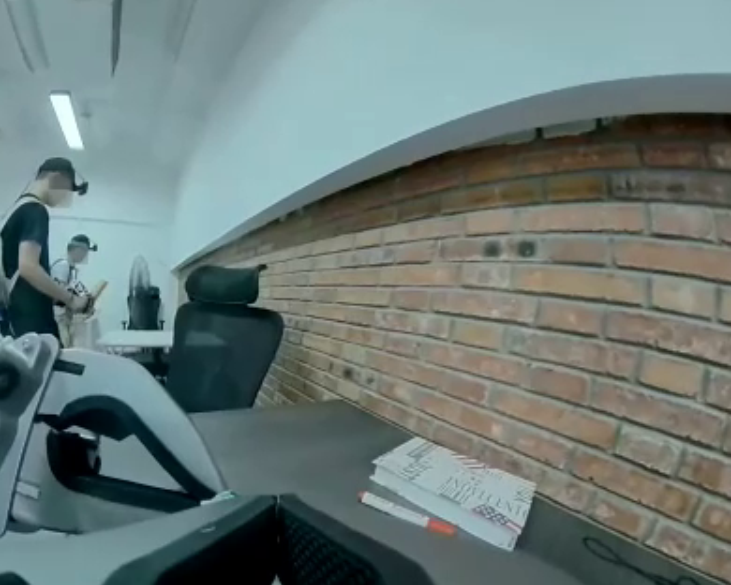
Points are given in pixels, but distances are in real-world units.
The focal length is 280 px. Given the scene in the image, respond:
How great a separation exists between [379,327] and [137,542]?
780 millimetres

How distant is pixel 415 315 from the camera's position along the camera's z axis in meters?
0.736

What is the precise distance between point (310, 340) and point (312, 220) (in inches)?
18.81

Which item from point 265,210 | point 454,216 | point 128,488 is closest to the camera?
point 128,488

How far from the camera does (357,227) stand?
36.94 inches

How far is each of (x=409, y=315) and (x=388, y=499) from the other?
1.489 ft

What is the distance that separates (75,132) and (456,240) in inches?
160.89

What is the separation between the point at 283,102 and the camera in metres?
1.140

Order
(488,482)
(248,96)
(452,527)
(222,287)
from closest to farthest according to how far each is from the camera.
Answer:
(452,527) < (488,482) < (222,287) < (248,96)

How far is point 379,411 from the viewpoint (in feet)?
2.474

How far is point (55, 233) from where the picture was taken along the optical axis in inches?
104.56

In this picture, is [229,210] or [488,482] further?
[229,210]

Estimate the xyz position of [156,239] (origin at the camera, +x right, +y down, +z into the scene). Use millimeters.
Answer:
(-3045, -960, 3580)

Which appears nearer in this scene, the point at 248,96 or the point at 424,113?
the point at 424,113

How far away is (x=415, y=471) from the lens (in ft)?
1.383

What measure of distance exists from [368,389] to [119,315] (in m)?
4.368

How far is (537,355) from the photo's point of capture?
0.520 metres

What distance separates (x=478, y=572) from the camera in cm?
25.0

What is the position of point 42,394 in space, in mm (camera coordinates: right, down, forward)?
(-148, 40, 71)

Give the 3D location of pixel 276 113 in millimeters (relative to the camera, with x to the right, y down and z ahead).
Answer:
(-349, -819, 1181)

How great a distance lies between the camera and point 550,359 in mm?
502

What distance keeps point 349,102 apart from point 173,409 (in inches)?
36.41

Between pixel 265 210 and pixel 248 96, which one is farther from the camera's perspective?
pixel 248 96
